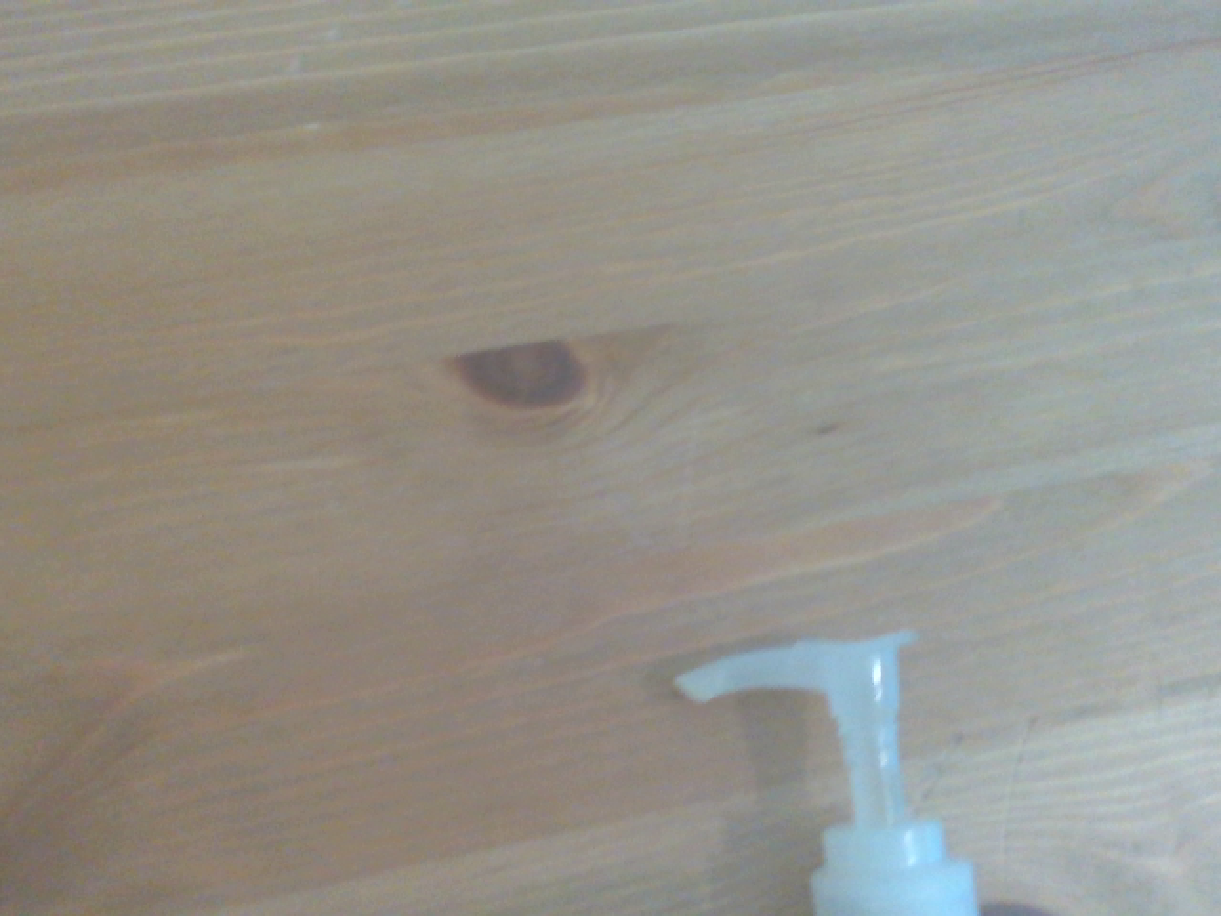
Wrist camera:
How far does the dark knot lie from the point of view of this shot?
Close to 23.8 cm.

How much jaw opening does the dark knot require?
Just about 1.3 cm.

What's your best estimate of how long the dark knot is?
2.4 cm or so.

